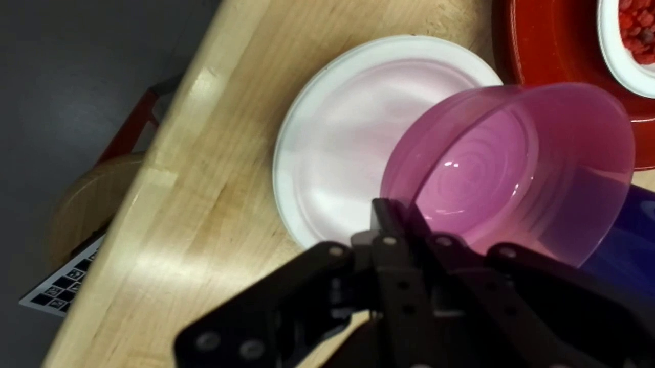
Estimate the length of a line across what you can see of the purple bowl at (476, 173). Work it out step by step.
True size ≈ 11.1 cm
Opposite edges: (392, 151), (630, 181)
Apparent size = √((630 − 392)² + (181 − 151)²) = 240 px
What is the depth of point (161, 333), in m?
0.265
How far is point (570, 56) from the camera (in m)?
0.227
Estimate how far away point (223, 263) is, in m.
0.252
